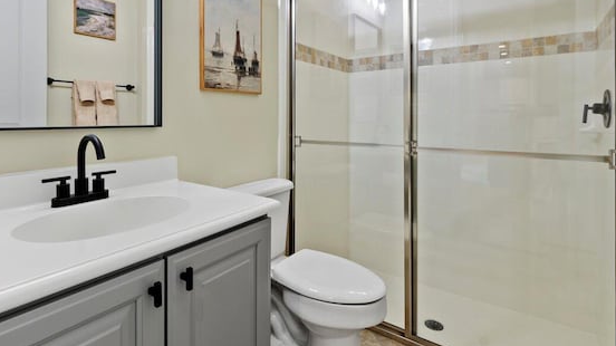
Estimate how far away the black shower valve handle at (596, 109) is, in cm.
133.4
